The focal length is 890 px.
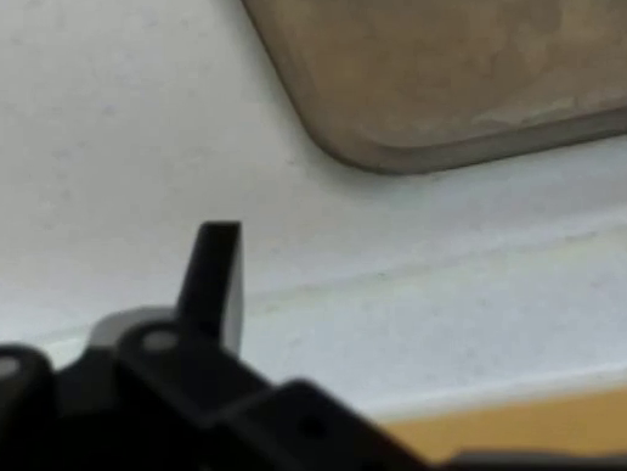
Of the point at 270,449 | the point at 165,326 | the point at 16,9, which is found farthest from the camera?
the point at 16,9

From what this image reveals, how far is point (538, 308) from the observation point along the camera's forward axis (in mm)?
325

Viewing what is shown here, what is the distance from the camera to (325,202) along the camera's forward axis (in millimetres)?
310

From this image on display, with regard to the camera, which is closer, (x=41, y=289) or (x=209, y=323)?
(x=209, y=323)

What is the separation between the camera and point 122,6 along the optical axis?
0.23 m

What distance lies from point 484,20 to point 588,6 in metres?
0.03

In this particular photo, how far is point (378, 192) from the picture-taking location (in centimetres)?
31.1

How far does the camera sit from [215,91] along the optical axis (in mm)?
261

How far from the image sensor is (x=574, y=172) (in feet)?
1.00

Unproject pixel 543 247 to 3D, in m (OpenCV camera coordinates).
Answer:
(0.086, 0.004, 0.333)

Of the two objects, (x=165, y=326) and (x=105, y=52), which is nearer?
(x=165, y=326)

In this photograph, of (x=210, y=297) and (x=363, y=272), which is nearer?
(x=210, y=297)

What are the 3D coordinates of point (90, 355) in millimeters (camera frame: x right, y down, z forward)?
(-30, 16, 122)

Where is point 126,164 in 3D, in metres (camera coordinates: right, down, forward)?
(-0.060, -0.023, 0.288)

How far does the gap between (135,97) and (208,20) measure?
3.9 cm

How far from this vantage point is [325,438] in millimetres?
91

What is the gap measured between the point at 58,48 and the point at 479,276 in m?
0.18

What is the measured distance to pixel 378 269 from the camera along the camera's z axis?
0.34 meters

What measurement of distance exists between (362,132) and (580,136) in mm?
74

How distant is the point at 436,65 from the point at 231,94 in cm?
6.5

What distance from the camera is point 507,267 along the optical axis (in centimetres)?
33.5

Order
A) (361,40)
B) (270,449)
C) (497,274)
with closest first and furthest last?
(270,449) → (361,40) → (497,274)

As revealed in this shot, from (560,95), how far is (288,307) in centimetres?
13.6
